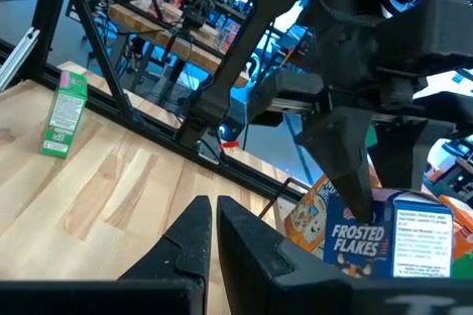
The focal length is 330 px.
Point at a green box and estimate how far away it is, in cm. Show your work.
Position in the image: (71, 94)
Edges: (54, 156), (76, 74)
Size in the image = sqrt((76 - 54)**2 + (156 - 74)**2) = 85 px
Actual size ~ 13.6 cm
Distance from the camera = focal length * actual size / size in the image = 330 * 13.6 / 85 = 52.8 cm
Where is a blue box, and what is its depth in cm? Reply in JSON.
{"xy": [397, 246], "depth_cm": 19.6}
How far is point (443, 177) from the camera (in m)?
3.588
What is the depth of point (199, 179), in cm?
68.9
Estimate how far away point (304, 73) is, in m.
0.218
